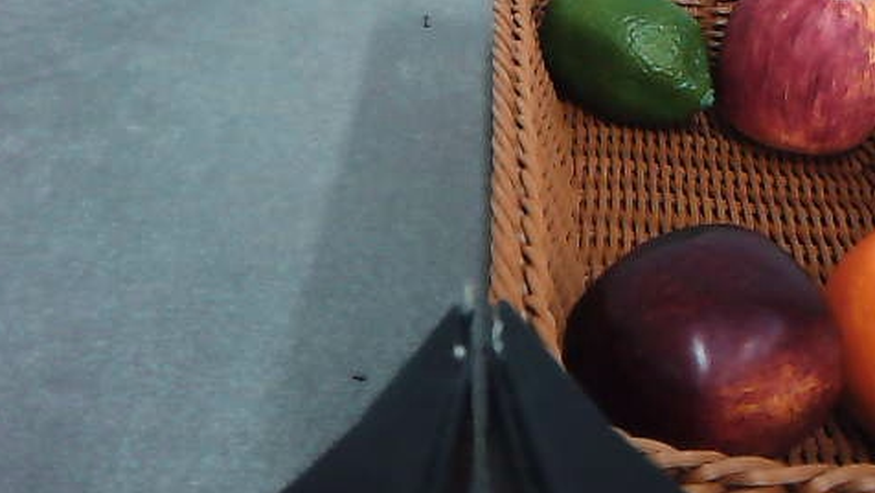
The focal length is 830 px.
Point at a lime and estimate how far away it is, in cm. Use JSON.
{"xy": [625, 50], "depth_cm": 34.4}
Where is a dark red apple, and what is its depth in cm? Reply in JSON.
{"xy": [704, 341], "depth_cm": 19.5}
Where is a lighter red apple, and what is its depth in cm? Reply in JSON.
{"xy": [809, 65], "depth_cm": 32.6}
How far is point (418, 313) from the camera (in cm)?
28.1
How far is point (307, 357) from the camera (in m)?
0.262
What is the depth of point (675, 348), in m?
0.196
